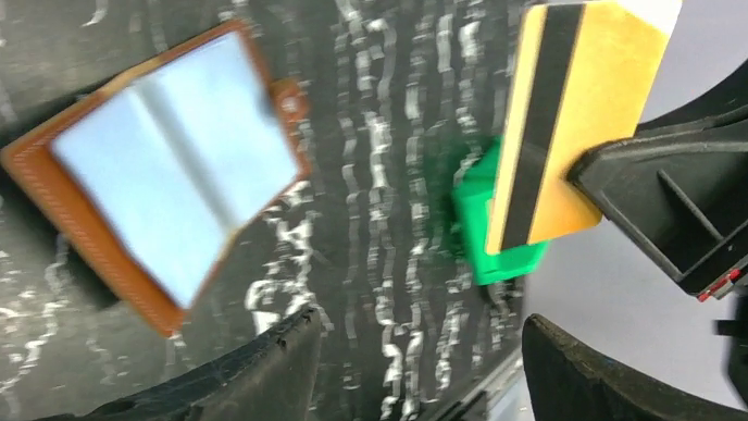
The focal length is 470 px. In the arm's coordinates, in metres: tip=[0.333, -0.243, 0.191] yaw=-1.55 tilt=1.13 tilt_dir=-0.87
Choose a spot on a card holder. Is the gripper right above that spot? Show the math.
Card holder: pixel (84, 163)
Going straight down, the gripper lands at: (161, 259)
Offset right in the picture ~ -0.025 m
Offset up in the picture ~ 0.047 m
Picture right, in the arm's axes = (cos(yaw), sin(yaw)) = (cos(-1.55), sin(-1.55)) = (0.021, -1.000)
Picture up, in the arm's axes = (-sin(yaw), cos(yaw)) = (1.000, 0.021)
Move = offset right * picture right + offset up * picture up = -0.025 * (0.021, -1.000) + 0.047 * (1.000, 0.021) = (0.046, 0.026) m
New position = tip + move = (0.333, -0.243) + (0.046, 0.026) = (0.379, -0.217) m
Length of the move = sqrt(0.046**2 + 0.026**2) = 0.053 m
Lined up (within 0.02 m)? 0.053 >= 0.02, so no
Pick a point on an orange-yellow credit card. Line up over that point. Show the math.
Orange-yellow credit card: pixel (593, 42)
Going straight down, the gripper lands at: (161, 259)
Offset right in the picture ~ 0.033 m
Offset up in the picture ~ 0.083 m
Picture right, in the arm's axes = (cos(yaw), sin(yaw)) = (cos(-1.55), sin(-1.55)) = (0.021, -1.000)
Picture up, in the arm's axes = (-sin(yaw), cos(yaw)) = (1.000, 0.021)
Move = offset right * picture right + offset up * picture up = 0.033 * (0.021, -1.000) + 0.083 * (1.000, 0.021) = (0.084, -0.031) m
New position = tip + move = (0.333, -0.243) + (0.084, -0.031) = (0.417, -0.274) m
Length of the move = sqrt(0.084**2 + (-0.031)**2) = 0.090 m
Lined up before the move (within 0.02 m)? 0.090 >= 0.02, so no
